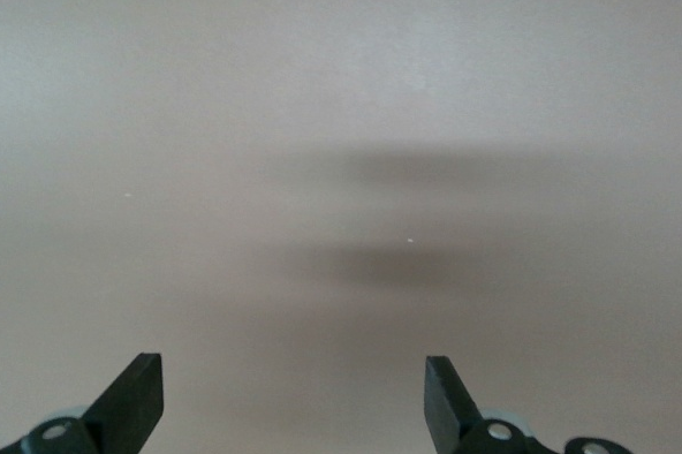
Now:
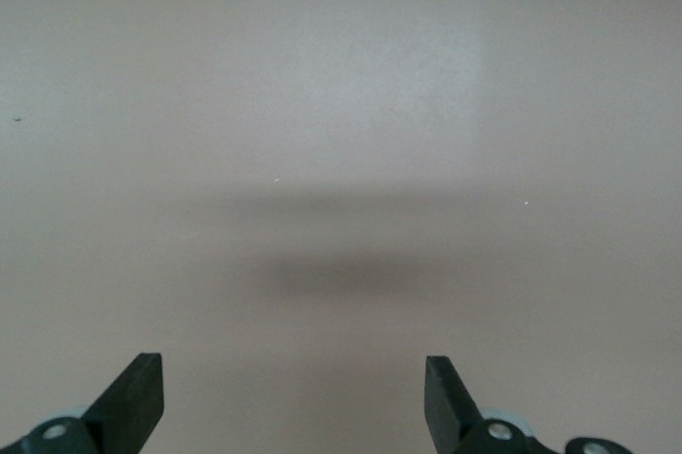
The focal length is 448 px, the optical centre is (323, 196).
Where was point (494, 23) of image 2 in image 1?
[366, 17]
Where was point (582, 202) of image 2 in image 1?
[479, 249]
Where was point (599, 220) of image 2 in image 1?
[502, 273]
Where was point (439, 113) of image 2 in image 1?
[301, 130]
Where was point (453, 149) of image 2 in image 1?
[319, 174]
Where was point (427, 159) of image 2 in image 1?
[290, 185]
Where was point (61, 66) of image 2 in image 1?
out of view
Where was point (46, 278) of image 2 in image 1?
out of view
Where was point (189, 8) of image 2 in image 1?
[26, 0]
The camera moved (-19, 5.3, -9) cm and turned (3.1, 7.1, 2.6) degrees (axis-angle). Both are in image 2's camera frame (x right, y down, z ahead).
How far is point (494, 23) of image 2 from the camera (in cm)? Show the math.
Match in image 1: (366, 17)
Lens distortion: small
Corrected for the turn = (366, 17) rotated by (-3.1, -7.1, -2.6) degrees = (303, 45)
Disparity in x = 303 − 494 = -191 px
Pixels from centre = 303 − 323 = -20 px
Depth = (focal length × move right − pixels from centre × move ahead) / disparity = (448 × (-19) − (-20) × (-9)) / (-191) = (-8512 − 180) / (-191) = -8692 / (-191) = 45.5 cm
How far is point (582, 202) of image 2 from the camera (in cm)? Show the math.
Match in image 1: (479, 249)
Lens distortion: small
Corrected for the turn = (479, 249) rotated by (-3.1, -7.1, -2.6) degrees = (423, 266)
Disparity in x = 423 − 582 = -159 px
Pixels from centre = 423 − 323 = 100 px
Depth = (focal length × move right − pixels from centre × move ahead) / disparity = (448 × (-19) − 100 × (-9)) / (-159) = (-8512 − (-900)) / (-159) = -7612 / (-159) = 47.9 cm
